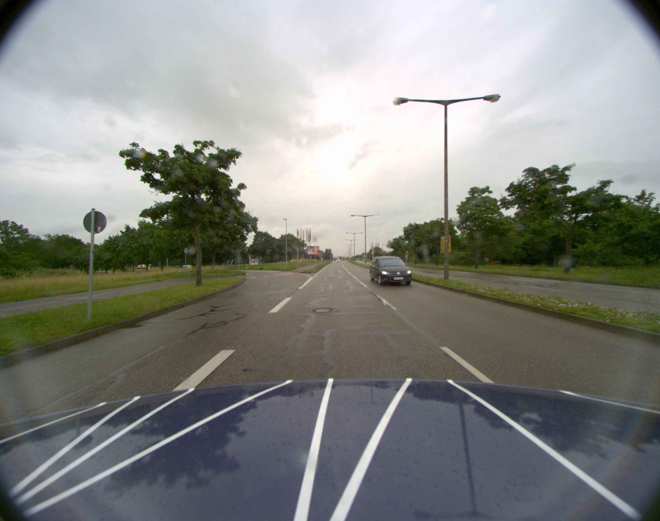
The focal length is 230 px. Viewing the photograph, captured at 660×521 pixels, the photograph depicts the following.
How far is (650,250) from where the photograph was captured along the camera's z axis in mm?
28648

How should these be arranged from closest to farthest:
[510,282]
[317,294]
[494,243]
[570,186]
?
[317,294] < [510,282] < [570,186] < [494,243]

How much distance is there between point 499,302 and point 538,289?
7085 mm

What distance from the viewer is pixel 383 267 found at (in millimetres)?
15051

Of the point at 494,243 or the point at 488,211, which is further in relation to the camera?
the point at 494,243

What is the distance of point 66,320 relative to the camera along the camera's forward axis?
5.99 metres

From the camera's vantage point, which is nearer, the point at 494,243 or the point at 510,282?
the point at 510,282

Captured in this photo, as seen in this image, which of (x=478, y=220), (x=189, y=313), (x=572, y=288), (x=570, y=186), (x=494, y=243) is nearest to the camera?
(x=189, y=313)

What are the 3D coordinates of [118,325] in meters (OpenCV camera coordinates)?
(-5.74, 1.69, 6.24)

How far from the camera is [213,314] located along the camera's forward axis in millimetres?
7969

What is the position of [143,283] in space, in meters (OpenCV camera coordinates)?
(-13.78, 1.45, 17.00)

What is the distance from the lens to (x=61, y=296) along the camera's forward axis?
10.7 m

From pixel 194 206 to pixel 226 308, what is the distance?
6.89 meters

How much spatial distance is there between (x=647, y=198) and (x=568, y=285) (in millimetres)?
31288

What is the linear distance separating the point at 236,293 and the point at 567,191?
25272mm

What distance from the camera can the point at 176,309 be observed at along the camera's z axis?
8.61 metres

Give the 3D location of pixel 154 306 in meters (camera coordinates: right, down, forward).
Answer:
(-6.31, 1.55, 8.28)

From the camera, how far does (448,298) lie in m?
9.36

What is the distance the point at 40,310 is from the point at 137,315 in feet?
13.5

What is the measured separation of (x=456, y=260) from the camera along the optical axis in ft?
154

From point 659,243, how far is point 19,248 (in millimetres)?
120801

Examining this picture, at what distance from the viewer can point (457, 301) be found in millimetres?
8707

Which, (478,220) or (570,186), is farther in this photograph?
(478,220)
